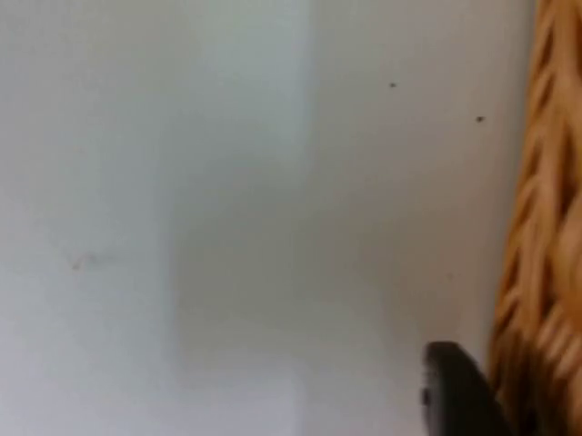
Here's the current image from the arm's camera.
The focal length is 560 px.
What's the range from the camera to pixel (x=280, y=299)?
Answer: That's 4.9 in.
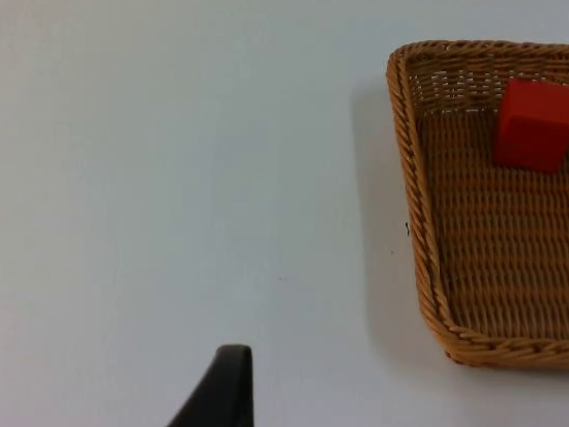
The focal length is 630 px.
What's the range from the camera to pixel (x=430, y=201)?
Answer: That's 19.8 in.
